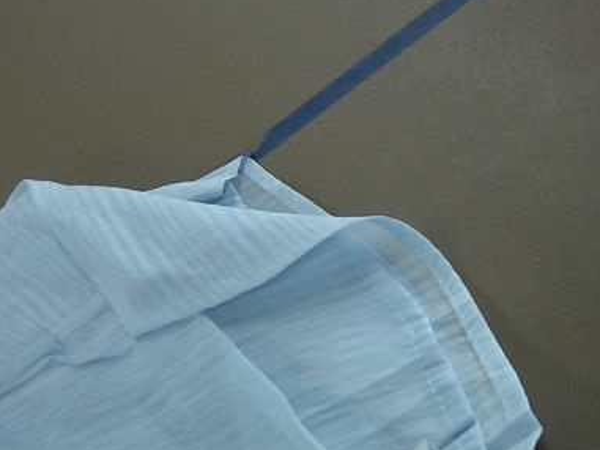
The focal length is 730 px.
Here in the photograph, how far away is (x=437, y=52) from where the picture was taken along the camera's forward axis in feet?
0.951

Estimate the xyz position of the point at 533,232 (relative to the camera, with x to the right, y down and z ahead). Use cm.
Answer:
(8.0, 0.2, 24.5)

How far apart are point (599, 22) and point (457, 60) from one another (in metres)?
0.054

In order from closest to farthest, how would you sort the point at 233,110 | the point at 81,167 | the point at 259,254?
1. the point at 259,254
2. the point at 233,110
3. the point at 81,167

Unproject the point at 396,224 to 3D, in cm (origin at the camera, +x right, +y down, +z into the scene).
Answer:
(3.5, 0.0, 26.7)

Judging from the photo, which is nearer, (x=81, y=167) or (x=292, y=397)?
(x=292, y=397)

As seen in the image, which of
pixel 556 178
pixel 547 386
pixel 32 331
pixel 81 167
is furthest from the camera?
pixel 81 167

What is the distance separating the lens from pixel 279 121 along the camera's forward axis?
31.8 cm

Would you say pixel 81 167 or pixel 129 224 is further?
pixel 81 167

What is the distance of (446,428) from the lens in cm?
22.7

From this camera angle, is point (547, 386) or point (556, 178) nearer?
point (547, 386)

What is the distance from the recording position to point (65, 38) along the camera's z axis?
41.1 cm

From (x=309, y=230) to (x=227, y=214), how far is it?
3.4 centimetres

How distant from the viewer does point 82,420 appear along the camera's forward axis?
289 millimetres

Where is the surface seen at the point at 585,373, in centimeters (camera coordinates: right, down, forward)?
(8.9, 4.7, 21.9)

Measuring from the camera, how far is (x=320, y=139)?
0.992 feet

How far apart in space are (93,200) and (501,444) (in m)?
0.184

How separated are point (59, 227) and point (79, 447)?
3.41 inches

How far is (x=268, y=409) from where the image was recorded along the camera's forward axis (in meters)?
0.249

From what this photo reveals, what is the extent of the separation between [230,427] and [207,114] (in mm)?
149

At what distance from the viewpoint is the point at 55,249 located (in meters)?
0.304

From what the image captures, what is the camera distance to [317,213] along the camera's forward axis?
0.939 ft

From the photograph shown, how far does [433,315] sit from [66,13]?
0.285 metres
